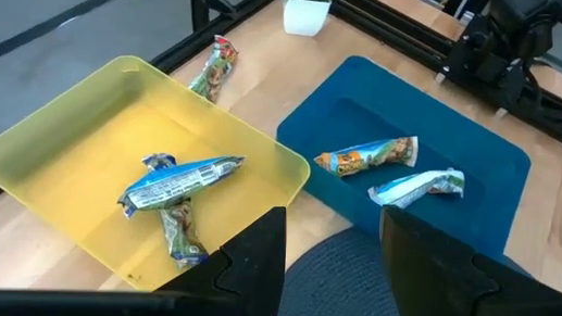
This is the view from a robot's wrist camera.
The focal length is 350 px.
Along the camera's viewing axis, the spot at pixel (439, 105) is 435mm out.
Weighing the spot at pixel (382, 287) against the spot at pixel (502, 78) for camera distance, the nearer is the spot at pixel (382, 287).
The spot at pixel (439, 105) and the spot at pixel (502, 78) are 174mm apart.
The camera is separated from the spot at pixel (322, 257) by 372mm.
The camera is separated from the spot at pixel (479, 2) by 735mm.
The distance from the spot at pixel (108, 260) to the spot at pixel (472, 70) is 562mm.
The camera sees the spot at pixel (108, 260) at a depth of 342mm.
